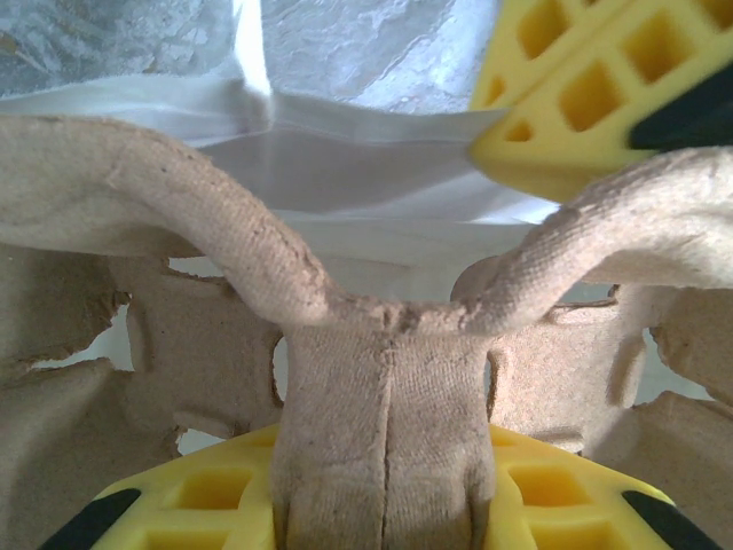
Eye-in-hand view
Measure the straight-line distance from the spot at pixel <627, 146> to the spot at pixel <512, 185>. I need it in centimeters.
3.0

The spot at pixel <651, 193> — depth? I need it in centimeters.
5.4

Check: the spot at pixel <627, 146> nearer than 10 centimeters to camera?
Yes.

